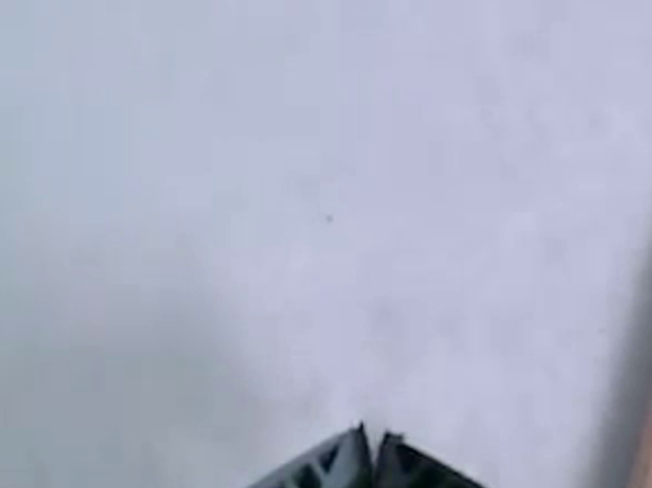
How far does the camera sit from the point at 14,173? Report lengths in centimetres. 16.8 centimeters.
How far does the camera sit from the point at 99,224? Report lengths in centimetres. 16.8 centimeters.
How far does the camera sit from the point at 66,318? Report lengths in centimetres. 16.6 centimeters.
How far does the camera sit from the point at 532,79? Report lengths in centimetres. 17.1 centimeters.
